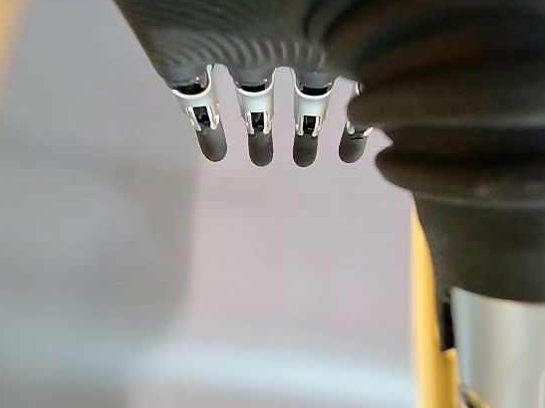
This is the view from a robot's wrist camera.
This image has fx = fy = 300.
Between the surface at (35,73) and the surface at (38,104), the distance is 7 cm.
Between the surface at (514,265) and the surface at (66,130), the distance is 75 cm.
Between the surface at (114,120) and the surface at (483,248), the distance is 72 cm.
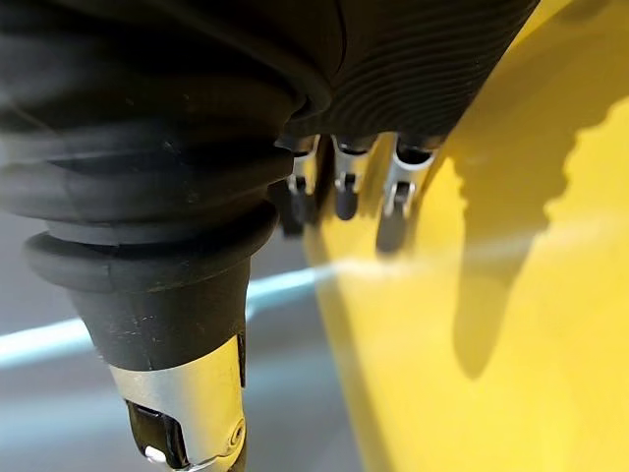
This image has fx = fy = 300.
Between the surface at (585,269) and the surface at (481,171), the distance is 5 cm.
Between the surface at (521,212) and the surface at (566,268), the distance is 4 cm.
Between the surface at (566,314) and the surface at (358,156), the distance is 10 cm.
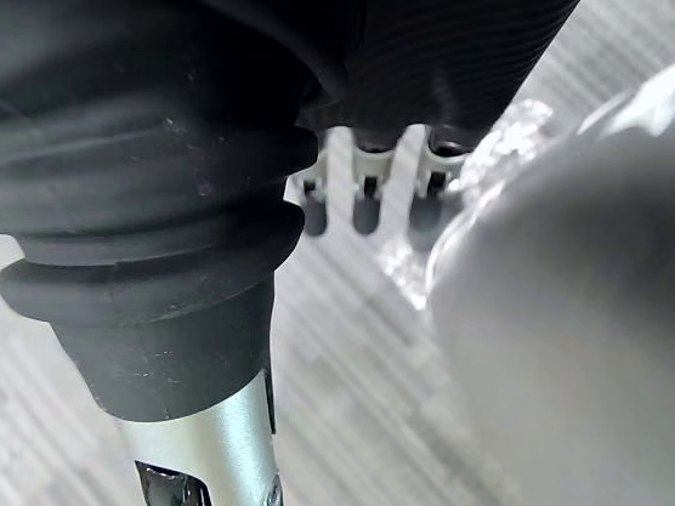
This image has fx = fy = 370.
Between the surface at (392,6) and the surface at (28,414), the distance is 105 cm.
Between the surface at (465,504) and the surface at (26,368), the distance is 90 cm.
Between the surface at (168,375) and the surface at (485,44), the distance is 9 cm.
